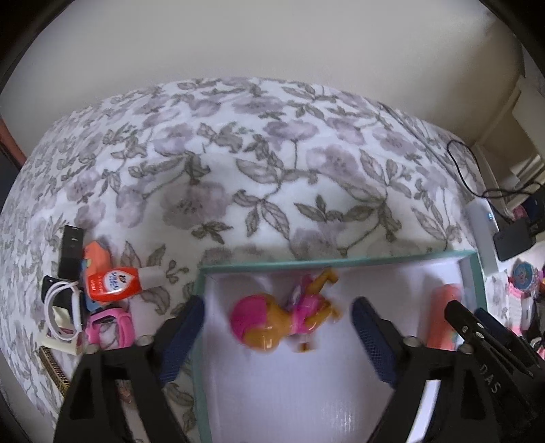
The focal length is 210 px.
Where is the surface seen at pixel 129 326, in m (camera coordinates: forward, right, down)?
(0.140, -0.129, 0.077)

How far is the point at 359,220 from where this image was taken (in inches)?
7.76

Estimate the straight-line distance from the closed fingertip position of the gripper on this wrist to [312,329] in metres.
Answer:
0.036

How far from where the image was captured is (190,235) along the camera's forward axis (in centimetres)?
18.4

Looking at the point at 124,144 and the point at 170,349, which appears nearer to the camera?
the point at 170,349

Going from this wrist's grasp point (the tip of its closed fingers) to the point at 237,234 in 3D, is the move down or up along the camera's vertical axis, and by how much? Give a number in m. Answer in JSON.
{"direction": "up", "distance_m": 0.039}

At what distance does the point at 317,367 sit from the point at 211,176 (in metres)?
0.209

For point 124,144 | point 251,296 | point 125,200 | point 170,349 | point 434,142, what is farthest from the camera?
point 434,142

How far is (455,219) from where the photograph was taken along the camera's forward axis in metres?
0.207

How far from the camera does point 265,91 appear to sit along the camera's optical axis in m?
0.280

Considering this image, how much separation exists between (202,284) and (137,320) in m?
0.083

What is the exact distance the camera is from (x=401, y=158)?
237mm

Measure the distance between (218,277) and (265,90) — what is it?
0.304 metres

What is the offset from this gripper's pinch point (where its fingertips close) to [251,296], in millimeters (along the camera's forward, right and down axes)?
(4, -16, 3)

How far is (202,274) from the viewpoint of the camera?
0.478 feet

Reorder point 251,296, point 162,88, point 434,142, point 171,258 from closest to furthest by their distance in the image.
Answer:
point 251,296 → point 171,258 → point 434,142 → point 162,88

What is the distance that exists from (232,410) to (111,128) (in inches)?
17.68

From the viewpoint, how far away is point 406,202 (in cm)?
20.8

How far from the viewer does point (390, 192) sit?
21.1 centimetres

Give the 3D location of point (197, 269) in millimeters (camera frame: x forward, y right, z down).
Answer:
(173, -69, 26)

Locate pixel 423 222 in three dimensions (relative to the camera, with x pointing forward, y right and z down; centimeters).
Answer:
(20.1, 17.4, -2.0)

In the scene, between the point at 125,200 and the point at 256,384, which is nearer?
the point at 256,384

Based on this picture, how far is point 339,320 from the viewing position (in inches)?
6.24

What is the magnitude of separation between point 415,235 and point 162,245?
0.262 metres

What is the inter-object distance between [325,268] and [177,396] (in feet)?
0.555

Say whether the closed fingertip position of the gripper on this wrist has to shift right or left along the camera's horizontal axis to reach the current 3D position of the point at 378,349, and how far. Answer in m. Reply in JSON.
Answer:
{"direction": "right", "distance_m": 0.042}

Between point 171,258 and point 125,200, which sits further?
point 125,200
